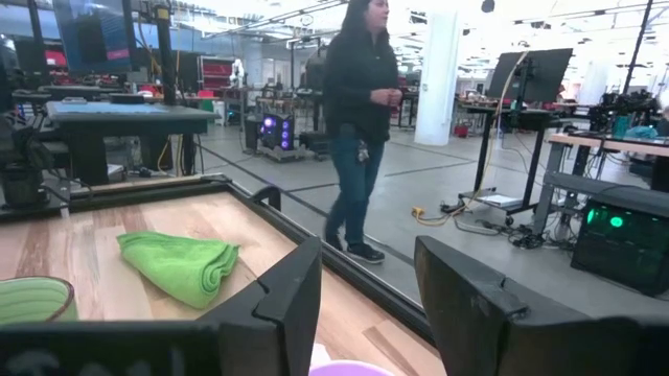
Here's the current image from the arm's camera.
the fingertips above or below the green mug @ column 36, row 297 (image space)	above
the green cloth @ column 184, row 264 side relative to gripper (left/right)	left
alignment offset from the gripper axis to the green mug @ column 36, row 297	left: 9.1 inches / down: 4.2 inches
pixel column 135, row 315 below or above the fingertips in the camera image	below
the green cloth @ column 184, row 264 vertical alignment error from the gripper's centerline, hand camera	down: 7.1 inches
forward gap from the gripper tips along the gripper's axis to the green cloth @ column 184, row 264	10.5 inches
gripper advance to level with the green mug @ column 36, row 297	4.2 inches
